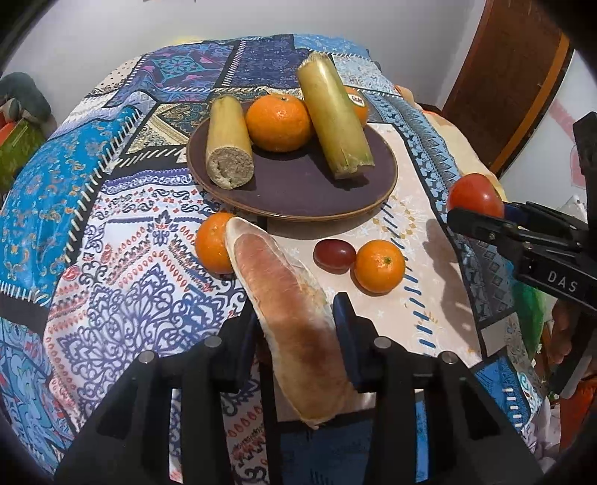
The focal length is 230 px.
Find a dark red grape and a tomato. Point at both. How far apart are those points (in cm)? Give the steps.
Dark red grape: at (334, 256), depth ≈ 14.1 cm
Tomato: at (476, 194), depth ≈ 12.0 cm
Difference in the image plane ≈ 10.7 cm
Depth difference = 14.1 - 12.0 = 2.1 cm
Total distance = √(difference in the image plane² + depth difference²) = √(10.7² + 2.1²) = 10.9 cm
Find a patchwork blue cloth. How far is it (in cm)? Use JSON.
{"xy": [112, 231], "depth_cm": 14.0}
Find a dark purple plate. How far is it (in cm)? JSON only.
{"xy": [291, 187], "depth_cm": 17.8}
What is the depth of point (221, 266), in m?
0.13
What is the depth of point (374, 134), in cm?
22.3
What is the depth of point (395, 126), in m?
0.27
